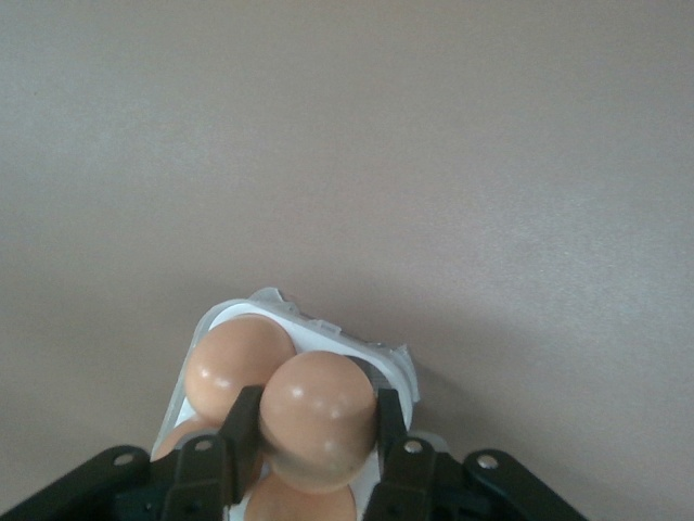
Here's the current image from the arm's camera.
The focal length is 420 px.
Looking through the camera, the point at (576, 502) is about 175 mm away.
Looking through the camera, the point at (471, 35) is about 200 mm away.
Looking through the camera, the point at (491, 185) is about 193 mm away.
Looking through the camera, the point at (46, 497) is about 96 mm away.
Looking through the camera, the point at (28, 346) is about 255 mm away.
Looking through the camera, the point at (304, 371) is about 140 mm away.
